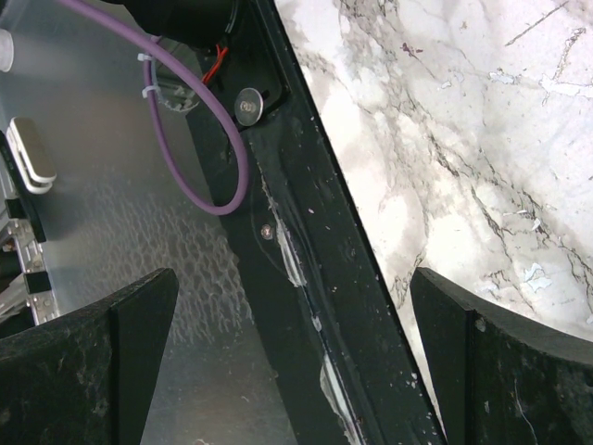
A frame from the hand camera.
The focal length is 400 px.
[request] Which is nearer to the camera, would you say: the spot at pixel (443, 179) or the spot at pixel (18, 177)?
[reply] The spot at pixel (443, 179) is closer to the camera.
[request] is the camera less than 200 mm away from the spot at pixel (385, 168)
[reply] No.
[request] Length of the straight line joining the spot at pixel (203, 256) and the spot at pixel (443, 179)?
[reply] I get 229 mm.
